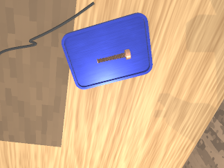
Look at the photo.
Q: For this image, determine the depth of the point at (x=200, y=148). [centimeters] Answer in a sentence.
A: The distance between the lens and the point at (x=200, y=148) is 66.4 cm.
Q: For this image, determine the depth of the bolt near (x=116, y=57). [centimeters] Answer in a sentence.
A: The distance between the lens and the bolt near (x=116, y=57) is 38.2 cm.
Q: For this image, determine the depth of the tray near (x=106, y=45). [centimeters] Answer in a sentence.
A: The distance between the lens and the tray near (x=106, y=45) is 38.4 cm.
